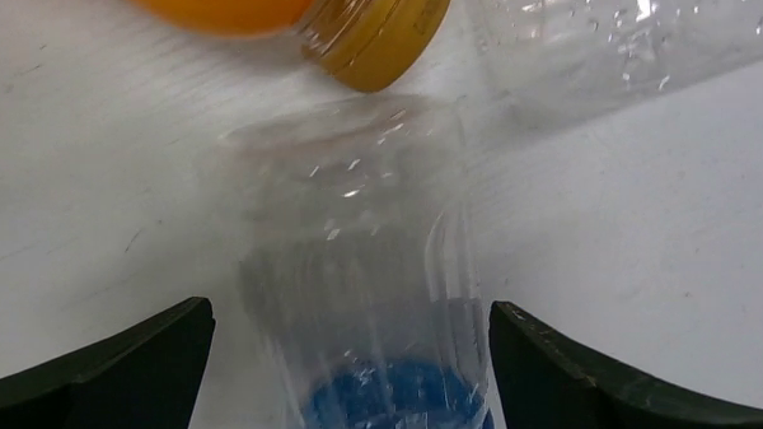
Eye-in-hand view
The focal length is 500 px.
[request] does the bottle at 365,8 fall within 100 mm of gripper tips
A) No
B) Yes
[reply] B
